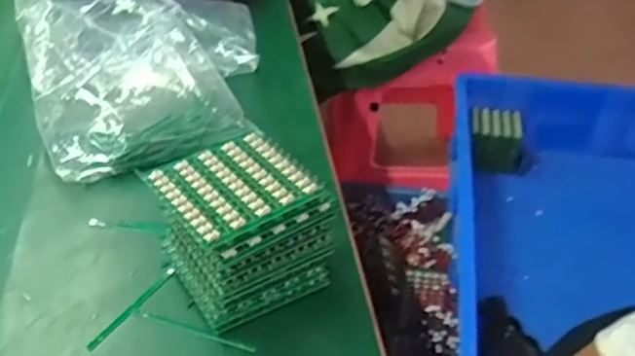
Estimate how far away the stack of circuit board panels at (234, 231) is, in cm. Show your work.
Edges: (218, 144), (280, 306)
Real size ≈ 11.6 cm
Apparent size = √((280 − 218)² + (306 − 144)²) = 173 px
Focal length ≈ 660 px
Depth = focal length × real size ÷ apparent size = 660 × 11.6 ÷ 173 = 44.3 cm
